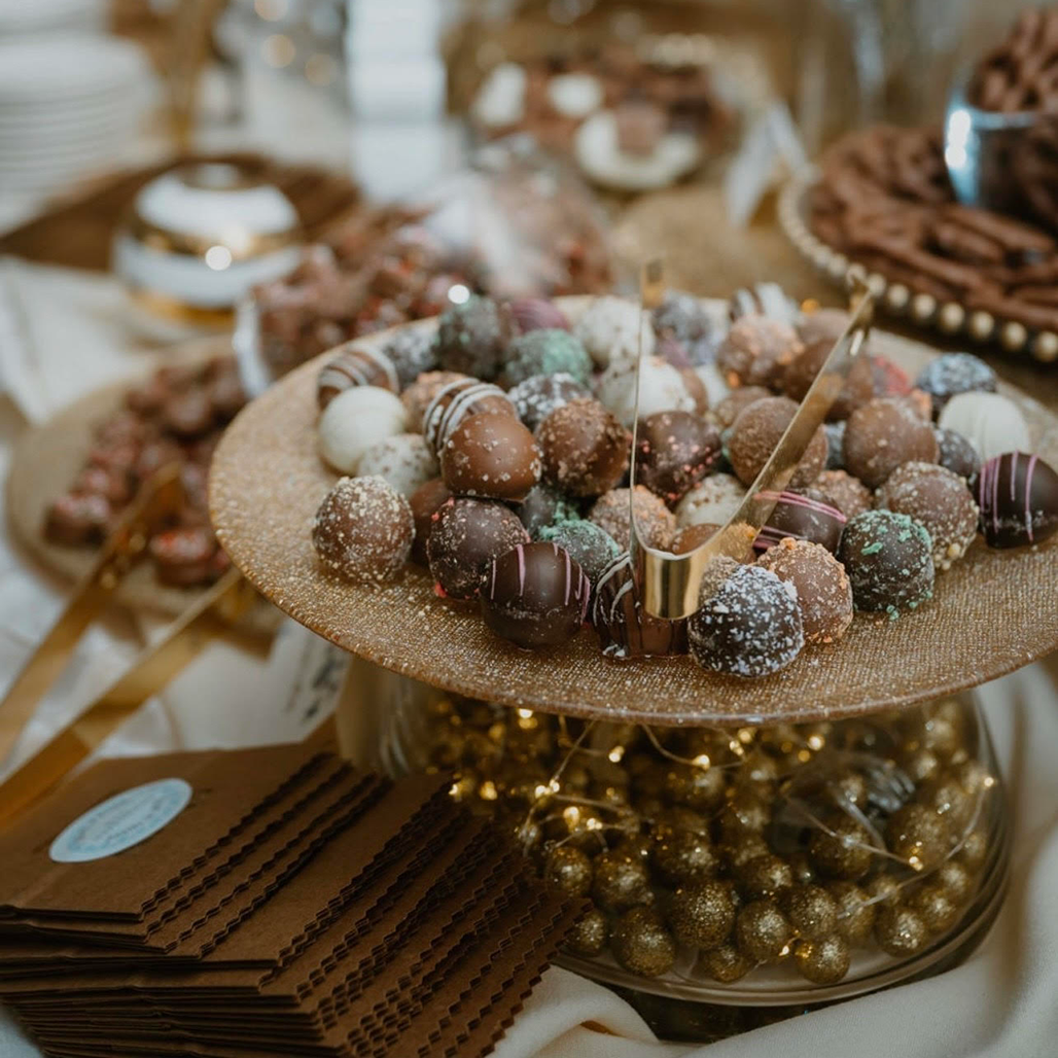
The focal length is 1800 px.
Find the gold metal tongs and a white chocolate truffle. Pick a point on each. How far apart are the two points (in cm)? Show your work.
Gold metal tongs: at (762, 495), depth ≈ 46.0 cm
White chocolate truffle: at (650, 389), depth ≈ 52.6 cm
Gap in the image plane ≈ 4.0 cm
Depth gap = 52.6 - 46.0 = 6.6 cm
Total distance = sqrt(gap in the image plane^2 + depth gap^2) = sqrt(4.0^2 + 6.6^2) = 7.7 cm
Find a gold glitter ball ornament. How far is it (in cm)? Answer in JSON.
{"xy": [642, 943], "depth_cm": 48.7}
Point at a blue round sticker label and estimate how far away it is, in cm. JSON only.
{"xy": [121, 821], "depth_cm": 50.6}
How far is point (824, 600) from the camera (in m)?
0.45
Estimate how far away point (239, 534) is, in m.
0.50
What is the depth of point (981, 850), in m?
0.53
